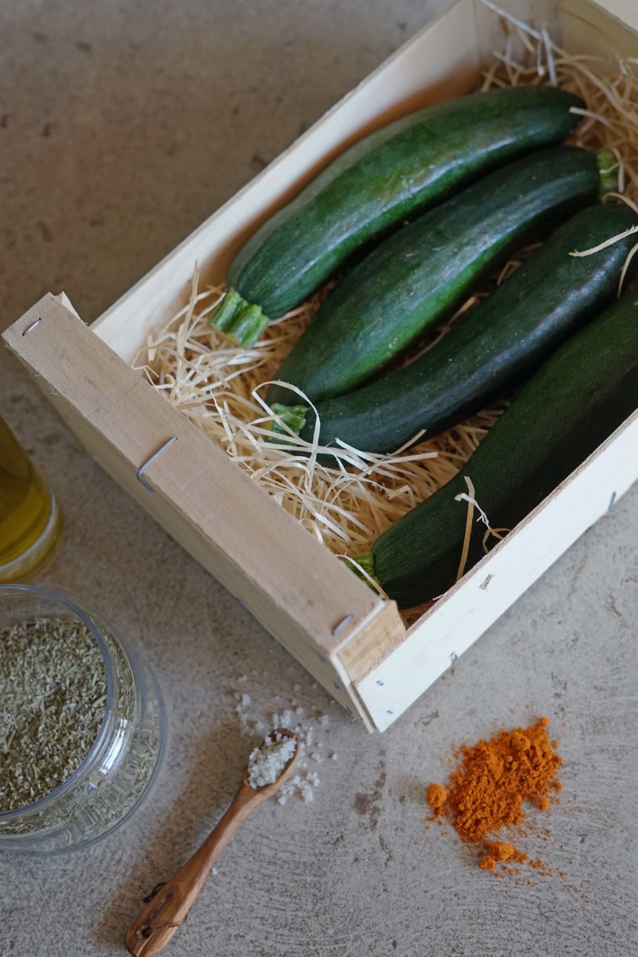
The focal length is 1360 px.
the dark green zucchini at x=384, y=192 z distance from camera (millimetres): 627
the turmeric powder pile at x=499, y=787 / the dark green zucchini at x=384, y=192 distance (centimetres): 27.3
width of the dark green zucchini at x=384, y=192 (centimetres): 4.0
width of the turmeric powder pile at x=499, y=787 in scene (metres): 0.062
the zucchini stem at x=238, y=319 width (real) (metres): 0.024
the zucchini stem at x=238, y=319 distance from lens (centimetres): 62.7
